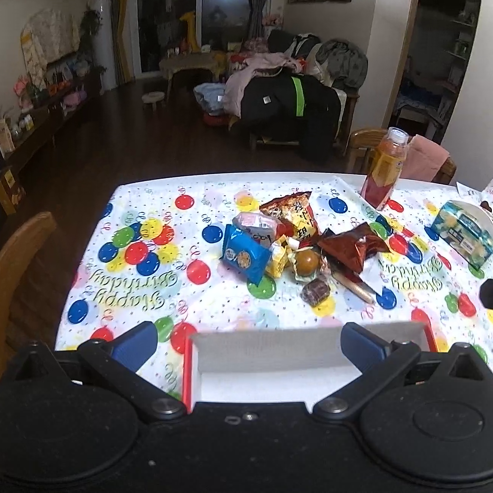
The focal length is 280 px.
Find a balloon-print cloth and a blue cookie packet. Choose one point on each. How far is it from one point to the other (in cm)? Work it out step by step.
Balloon-print cloth: pixel (150, 262), depth ≈ 45.6 cm
Blue cookie packet: pixel (242, 252), depth ≈ 42.1 cm
Gap in the image plane ≈ 15.8 cm
Depth gap = 45.6 - 42.1 = 3.5 cm
Distance = √(gap in the image plane² + depth gap²) = √(15.8² + 3.5²) = 16.2 cm
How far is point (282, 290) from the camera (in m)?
0.435
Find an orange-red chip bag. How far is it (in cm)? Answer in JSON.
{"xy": [293, 208], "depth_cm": 47.1}
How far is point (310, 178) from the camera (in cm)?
64.4
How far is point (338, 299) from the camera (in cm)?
42.9
